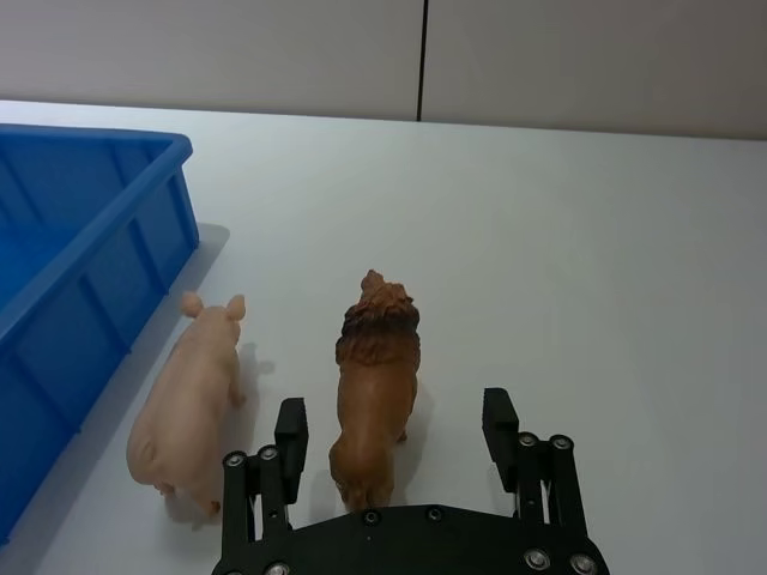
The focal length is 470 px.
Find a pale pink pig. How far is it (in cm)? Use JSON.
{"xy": [174, 454], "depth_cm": 16.0}
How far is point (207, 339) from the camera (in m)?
0.20
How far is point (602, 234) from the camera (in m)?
0.34
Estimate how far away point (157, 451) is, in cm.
15.9
